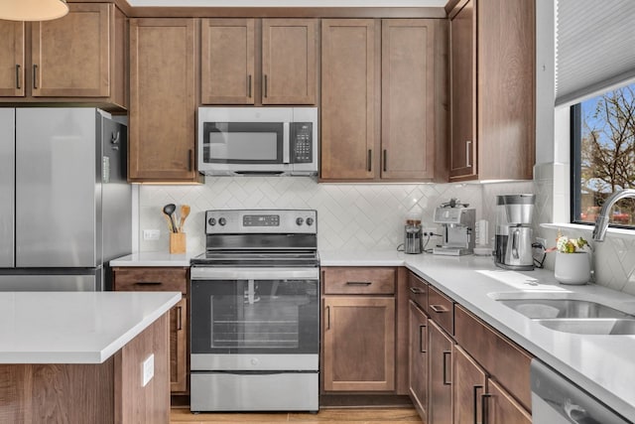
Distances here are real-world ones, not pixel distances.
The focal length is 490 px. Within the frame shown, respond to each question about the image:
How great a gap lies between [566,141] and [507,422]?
1633 mm

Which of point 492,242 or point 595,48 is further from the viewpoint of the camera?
point 492,242

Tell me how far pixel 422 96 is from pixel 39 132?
2.33 meters

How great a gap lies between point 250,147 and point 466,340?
1863 millimetres

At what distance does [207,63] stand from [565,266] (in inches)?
93.5

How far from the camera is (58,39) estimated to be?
3.01 m

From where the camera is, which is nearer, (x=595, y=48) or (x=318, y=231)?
(x=595, y=48)

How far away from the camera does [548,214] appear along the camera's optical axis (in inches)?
102

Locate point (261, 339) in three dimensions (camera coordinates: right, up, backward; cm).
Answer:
(-33, -75, -291)

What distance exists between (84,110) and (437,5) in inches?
92.3

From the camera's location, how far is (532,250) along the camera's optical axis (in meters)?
2.61

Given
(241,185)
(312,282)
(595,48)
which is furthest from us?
(241,185)

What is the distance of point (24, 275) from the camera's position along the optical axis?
2.87 metres

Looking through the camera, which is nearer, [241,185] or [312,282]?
[312,282]

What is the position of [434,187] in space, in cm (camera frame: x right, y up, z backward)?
(84, 18, -356)

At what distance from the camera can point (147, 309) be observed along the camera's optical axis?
1.58 metres

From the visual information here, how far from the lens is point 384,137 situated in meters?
3.20

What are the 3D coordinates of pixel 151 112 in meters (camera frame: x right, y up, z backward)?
(-1.07, 0.64, -3.17)

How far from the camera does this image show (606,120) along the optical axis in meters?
2.29

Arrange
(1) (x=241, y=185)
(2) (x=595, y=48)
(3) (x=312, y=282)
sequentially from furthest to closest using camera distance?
(1) (x=241, y=185) → (3) (x=312, y=282) → (2) (x=595, y=48)

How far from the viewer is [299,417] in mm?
2879

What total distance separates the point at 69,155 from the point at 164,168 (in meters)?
0.55

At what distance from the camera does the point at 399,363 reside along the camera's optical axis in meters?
2.93
